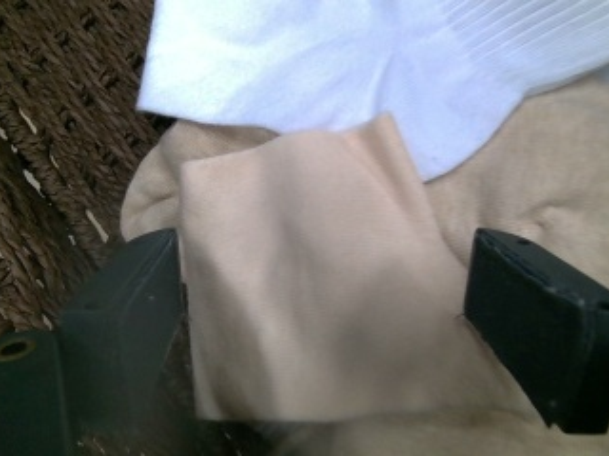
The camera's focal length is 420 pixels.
[request] At what distance from the camera does the spot at x=105, y=156 appear?
[reply] Maybe 15.4 cm.
[request] From this vantage point, how far off is the spot at x=33, y=145?
[reply] I'd estimate 15.8 cm.
[request] please estimate depth for the spot at x=202, y=377
[reply] I'd say 12.3 cm.
[request] what is distance of the spot at x=404, y=114 to the camera
[reply] Depth: 12.6 cm.
[request] Measure the spot at x=404, y=114 to the spot at x=40, y=230, straight line.
[reply] roughly 12.1 cm
[request] Find the real distance, not the image one, between the spot at x=105, y=156 and the spot at x=446, y=325.
[reply] It's about 13.2 cm.
